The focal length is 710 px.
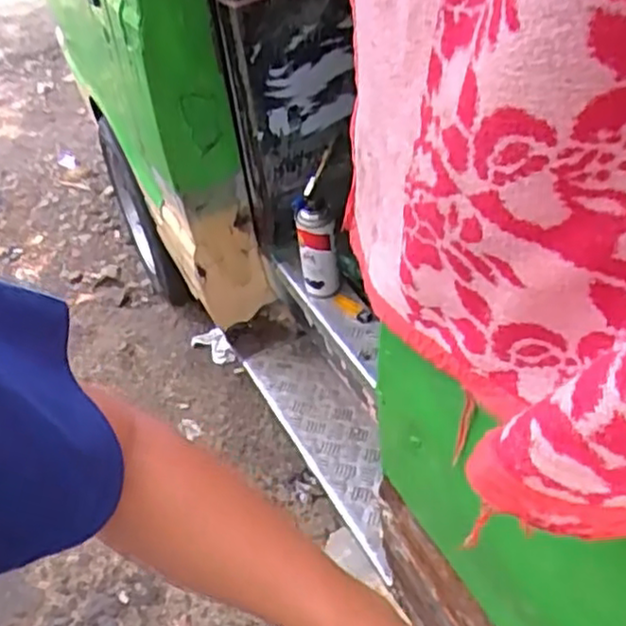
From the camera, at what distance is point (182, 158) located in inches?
47.83

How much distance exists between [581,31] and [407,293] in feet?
0.910

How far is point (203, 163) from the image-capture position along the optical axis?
122.5cm

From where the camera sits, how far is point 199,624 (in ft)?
4.327

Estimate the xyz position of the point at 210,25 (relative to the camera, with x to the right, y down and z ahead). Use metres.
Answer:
(-0.155, -0.435, 1.091)

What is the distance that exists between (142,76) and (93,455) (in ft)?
3.156

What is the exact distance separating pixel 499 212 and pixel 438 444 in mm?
280

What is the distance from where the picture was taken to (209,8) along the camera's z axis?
1.069 meters

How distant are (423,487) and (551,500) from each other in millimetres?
393

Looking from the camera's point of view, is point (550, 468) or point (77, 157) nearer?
point (550, 468)

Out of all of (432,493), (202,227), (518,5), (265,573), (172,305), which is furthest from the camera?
(172,305)

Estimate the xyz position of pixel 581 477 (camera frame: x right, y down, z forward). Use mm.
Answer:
(120, 74, 316)

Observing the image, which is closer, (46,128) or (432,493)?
(432,493)

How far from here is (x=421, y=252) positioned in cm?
50.8

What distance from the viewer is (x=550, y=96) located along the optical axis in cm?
32.6

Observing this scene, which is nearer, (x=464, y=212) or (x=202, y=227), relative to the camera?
(x=464, y=212)

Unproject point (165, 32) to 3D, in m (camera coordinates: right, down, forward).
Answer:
(-0.228, -0.433, 1.115)

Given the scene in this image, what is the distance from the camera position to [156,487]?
0.415 metres

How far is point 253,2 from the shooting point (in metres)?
1.039

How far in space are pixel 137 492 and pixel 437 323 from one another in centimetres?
25.2

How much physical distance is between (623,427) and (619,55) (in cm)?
15.2

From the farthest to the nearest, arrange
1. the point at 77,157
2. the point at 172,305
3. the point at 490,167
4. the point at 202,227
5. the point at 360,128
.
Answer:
1. the point at 77,157
2. the point at 172,305
3. the point at 202,227
4. the point at 360,128
5. the point at 490,167

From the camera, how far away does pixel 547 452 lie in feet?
1.057
